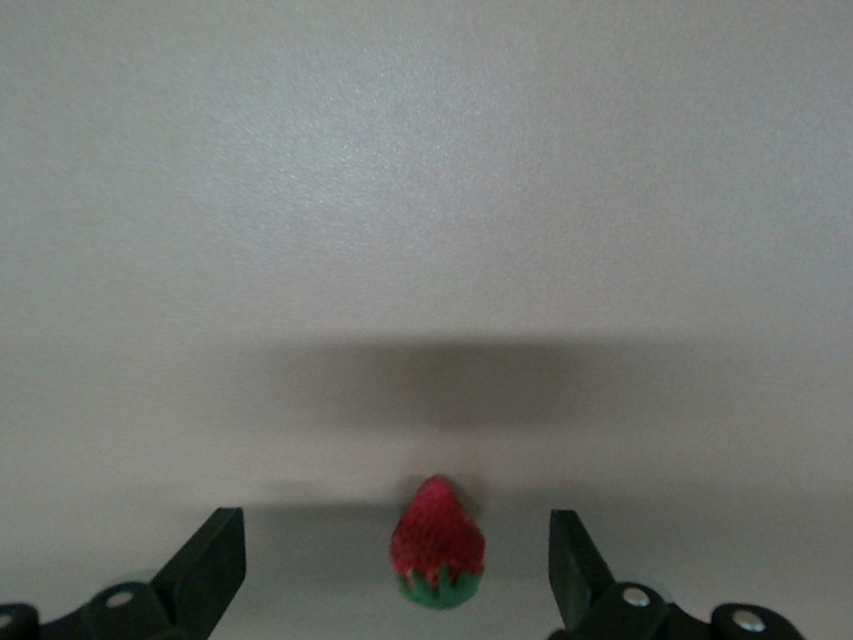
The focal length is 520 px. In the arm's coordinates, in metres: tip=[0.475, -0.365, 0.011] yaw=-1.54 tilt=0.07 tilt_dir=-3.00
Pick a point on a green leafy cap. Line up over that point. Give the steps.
Green leafy cap: at (443, 591)
Where the gripper would land: (399, 513)
Error right in the image ≈ 0.013 m
Error up in the image ≈ -0.019 m
Image right, in the arm's axes = (cos(yaw), sin(yaw)) = (cos(-1.54), sin(-1.54)) = (0.031, -1.000)
Image up, in the arm's axes = (-sin(yaw), cos(yaw)) = (1.000, 0.031)
Move = error right × image right + error up × image up = 0.013 × (0.031, -1.000) + (-0.019) × (1.000, 0.031) = (-0.019, -0.014) m
New position = tip + move = (0.475, -0.365) + (-0.019, -0.014) = (0.456, -0.379) m
Length of the move = √((-0.019)² + (-0.014)²) = 0.024 m
Already lined up (within 0.02 m)? 0.024 ≥ 0.02, so no
